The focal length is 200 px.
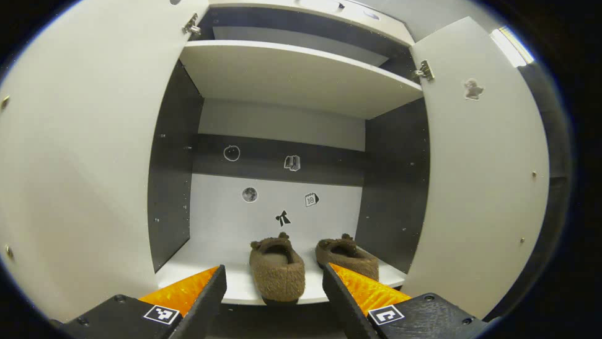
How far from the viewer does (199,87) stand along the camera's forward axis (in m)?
0.399

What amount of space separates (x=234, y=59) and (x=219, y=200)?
1.256 feet

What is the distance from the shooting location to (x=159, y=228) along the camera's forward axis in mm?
274

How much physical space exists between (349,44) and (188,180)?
23.03 inches

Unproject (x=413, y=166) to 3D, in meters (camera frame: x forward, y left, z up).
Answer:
(0.381, -0.245, 0.012)

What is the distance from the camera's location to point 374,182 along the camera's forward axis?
523 mm

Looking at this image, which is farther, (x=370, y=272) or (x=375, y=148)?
(x=375, y=148)

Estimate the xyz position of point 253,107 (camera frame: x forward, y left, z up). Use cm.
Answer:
(51.0, 12.5, 19.6)

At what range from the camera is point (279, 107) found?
0.531 meters

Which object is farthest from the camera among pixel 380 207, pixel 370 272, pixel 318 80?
pixel 380 207

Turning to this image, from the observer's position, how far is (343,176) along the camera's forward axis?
0.578m

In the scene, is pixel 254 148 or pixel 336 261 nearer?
pixel 336 261

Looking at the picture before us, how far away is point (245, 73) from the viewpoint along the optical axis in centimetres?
35.3

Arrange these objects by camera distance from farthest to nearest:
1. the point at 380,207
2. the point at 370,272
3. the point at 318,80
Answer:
the point at 380,207
the point at 318,80
the point at 370,272

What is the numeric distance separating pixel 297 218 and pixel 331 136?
28.6 centimetres

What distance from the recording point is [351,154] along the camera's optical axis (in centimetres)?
58.7

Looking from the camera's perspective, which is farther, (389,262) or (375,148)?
(375,148)

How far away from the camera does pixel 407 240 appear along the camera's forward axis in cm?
35.2

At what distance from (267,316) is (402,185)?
1.682 feet

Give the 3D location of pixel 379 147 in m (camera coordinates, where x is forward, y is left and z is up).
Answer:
(0.521, -0.218, 0.071)

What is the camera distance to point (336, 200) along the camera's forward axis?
1.867ft

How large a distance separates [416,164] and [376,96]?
0.635 feet

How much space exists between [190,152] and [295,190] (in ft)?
0.981
